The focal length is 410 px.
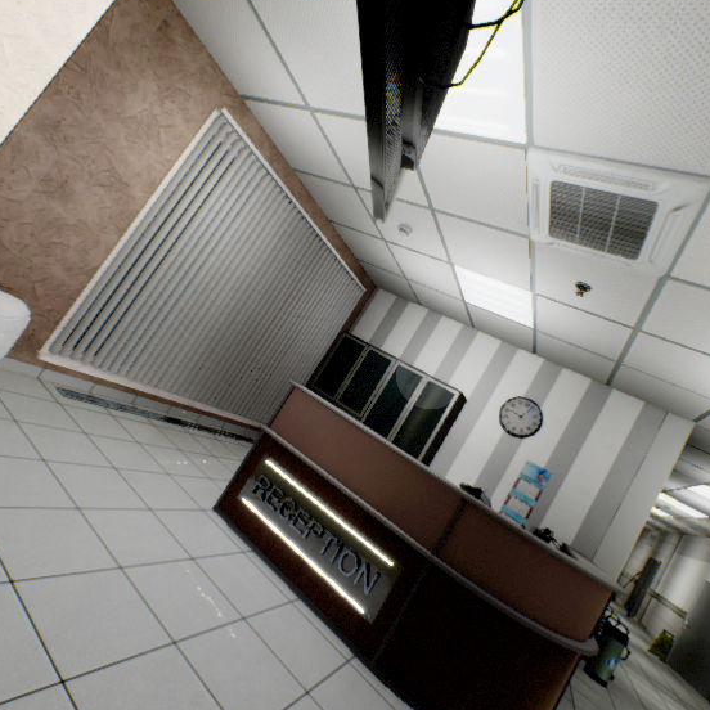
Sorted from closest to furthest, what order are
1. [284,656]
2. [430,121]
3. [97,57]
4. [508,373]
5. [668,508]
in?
[430,121]
[284,656]
[97,57]
[508,373]
[668,508]

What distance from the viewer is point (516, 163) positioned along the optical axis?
279 cm

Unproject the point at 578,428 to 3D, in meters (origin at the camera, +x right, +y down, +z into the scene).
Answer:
(3.02, 1.00, 5.50)

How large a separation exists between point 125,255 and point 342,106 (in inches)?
92.0

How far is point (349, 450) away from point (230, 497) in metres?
1.07

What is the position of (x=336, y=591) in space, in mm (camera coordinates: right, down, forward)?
(-119, 1556, 2734)

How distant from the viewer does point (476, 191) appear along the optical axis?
130 inches

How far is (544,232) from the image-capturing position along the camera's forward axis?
10.5 ft

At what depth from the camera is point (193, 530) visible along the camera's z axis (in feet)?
9.41

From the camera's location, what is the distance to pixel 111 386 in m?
4.40

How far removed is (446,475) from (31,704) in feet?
17.2

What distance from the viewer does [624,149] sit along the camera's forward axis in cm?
223

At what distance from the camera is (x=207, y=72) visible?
3798 millimetres

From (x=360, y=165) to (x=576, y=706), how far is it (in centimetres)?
553

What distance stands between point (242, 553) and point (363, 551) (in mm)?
883

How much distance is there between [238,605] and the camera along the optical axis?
238cm

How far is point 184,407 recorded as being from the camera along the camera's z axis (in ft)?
17.3

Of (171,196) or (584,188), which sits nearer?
(584,188)

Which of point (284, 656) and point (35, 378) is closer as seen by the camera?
point (284, 656)

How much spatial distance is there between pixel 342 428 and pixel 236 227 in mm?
2737

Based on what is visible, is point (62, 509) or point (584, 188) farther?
point (584, 188)

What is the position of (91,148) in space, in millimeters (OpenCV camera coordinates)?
(-2136, -1681, 3384)

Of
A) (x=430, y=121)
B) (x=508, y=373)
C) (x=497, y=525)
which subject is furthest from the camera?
(x=508, y=373)
